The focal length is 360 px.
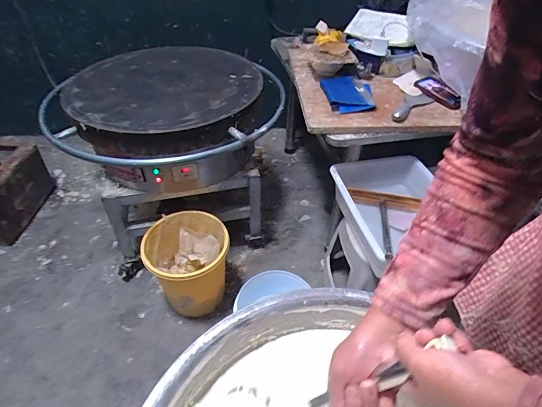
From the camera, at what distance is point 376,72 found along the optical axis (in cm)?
111.6

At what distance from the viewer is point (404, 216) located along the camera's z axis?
0.979m

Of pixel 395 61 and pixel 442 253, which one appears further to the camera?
pixel 395 61

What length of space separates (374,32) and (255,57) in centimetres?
63.5

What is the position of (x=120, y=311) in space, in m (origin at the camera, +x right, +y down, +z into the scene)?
(-0.497, 0.357, 1.173)

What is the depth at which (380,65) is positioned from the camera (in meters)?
1.113

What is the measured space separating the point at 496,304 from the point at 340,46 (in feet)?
2.737

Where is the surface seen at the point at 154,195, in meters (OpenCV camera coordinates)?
(-0.360, -0.025, 1.101)

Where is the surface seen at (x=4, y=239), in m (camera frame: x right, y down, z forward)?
(-1.072, 0.143, 1.432)

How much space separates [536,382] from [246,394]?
39.0 cm

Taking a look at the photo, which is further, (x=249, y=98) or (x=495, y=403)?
(x=249, y=98)

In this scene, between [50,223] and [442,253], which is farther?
[50,223]

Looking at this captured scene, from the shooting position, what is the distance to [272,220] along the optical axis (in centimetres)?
147.4

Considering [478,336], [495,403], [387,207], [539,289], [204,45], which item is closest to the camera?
[495,403]

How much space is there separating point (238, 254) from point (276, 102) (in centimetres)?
58.1

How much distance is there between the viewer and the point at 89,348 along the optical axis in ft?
3.524

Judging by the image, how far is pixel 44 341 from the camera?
1115 millimetres

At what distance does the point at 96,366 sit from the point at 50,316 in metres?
0.286

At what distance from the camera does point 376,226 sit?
1012mm

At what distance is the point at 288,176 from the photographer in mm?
1668

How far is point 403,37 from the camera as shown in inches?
46.19

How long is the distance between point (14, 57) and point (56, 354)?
1.804 metres

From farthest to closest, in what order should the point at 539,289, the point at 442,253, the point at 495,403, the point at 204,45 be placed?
the point at 204,45
the point at 539,289
the point at 442,253
the point at 495,403
